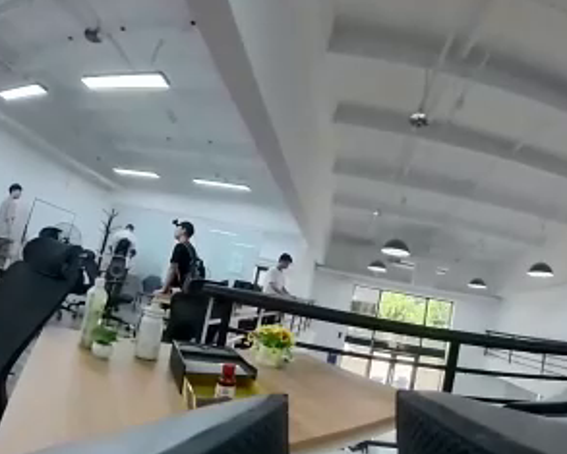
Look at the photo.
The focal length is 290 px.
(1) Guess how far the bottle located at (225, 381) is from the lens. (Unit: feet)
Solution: 2.1
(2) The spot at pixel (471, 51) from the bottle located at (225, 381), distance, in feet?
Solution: 10.8
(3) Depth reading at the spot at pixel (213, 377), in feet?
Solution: 2.3
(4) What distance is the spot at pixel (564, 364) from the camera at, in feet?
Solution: 13.0
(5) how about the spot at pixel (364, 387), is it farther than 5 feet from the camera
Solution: no
